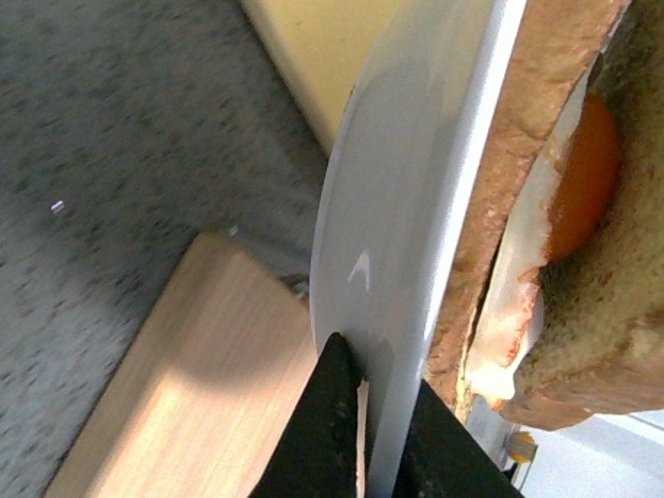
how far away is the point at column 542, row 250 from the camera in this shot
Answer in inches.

Around 5.4 in

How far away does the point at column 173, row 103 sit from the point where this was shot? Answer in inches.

Around 5.8 in

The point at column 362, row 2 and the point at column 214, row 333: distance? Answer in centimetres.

Around 11.5 cm

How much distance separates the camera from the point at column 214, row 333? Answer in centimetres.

Around 16.2 cm

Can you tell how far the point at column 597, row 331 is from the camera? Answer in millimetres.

Around 133 mm

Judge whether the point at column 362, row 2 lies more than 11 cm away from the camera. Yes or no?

Yes

